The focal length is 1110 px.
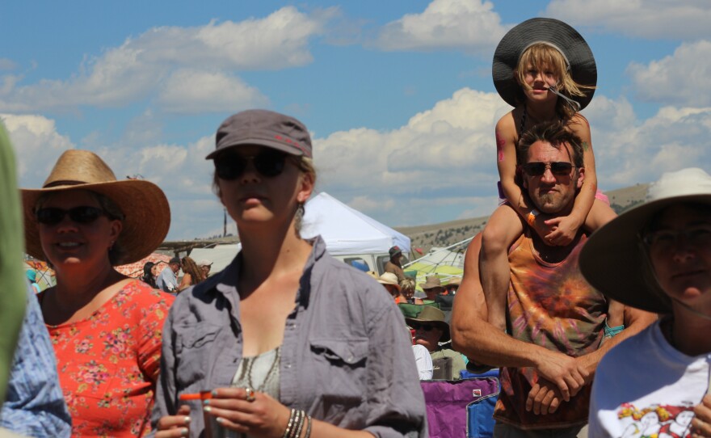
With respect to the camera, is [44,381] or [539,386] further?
[539,386]

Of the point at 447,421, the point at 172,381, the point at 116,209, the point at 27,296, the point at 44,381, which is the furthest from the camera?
the point at 447,421

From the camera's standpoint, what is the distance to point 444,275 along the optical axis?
111ft

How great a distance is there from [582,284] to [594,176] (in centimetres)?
59

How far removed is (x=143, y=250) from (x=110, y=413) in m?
1.17

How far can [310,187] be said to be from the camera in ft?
12.8

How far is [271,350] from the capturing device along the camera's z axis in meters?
3.56

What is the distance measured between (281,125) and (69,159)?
1.77 m

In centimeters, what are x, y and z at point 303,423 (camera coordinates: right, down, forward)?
(-16, 62, 338)

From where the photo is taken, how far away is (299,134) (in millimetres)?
3756

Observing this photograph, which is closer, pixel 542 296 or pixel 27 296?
pixel 27 296

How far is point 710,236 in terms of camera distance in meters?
3.40

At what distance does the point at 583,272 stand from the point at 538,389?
4.52ft

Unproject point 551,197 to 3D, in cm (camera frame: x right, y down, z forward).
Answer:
(95, -10, 542)

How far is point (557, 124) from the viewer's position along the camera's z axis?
554cm

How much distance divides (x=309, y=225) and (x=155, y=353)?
1062 millimetres

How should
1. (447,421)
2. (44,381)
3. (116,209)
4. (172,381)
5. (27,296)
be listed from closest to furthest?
(27,296) → (44,381) → (172,381) → (116,209) → (447,421)

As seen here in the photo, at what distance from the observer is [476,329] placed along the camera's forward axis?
5465 millimetres

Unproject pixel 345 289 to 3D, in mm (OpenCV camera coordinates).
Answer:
(-33, 232, 3656)

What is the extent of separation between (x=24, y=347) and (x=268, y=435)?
77 cm

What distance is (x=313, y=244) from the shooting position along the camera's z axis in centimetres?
384

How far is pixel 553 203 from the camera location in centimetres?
539

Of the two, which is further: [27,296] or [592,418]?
[592,418]
